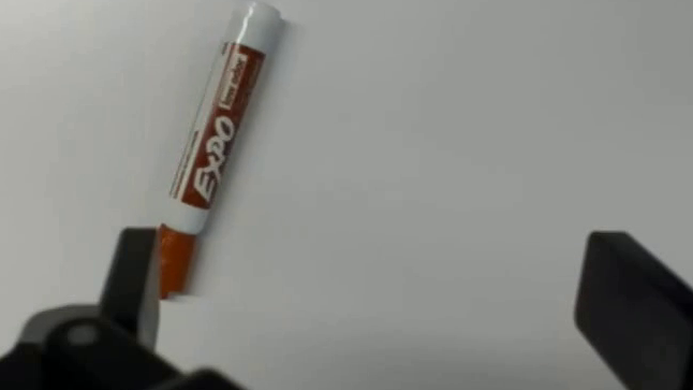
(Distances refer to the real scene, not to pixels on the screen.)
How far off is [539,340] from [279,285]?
106mm

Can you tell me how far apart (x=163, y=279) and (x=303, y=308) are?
0.189ft

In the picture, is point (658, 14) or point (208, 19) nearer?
point (208, 19)

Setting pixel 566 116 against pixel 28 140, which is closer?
pixel 28 140

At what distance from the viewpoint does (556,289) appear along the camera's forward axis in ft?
1.095

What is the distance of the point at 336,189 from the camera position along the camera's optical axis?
1.046ft

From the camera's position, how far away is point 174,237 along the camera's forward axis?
1.004ft

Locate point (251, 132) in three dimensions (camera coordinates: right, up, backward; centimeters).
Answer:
(-3.8, 2.5, -31.2)

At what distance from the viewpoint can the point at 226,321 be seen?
318 millimetres

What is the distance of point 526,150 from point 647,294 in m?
0.186

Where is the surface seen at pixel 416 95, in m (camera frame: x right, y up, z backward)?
(0.027, 0.040, -0.320)

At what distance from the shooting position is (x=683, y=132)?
0.335 metres

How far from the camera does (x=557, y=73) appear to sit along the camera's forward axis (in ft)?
1.070

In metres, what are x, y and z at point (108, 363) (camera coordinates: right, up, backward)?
(-0.033, -0.023, -0.105)

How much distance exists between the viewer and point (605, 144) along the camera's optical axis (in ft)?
1.086

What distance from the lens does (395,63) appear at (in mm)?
317

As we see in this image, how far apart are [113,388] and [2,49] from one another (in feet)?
0.781

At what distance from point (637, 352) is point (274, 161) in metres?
0.188

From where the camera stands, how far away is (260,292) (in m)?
0.318

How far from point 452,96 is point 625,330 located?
181 millimetres
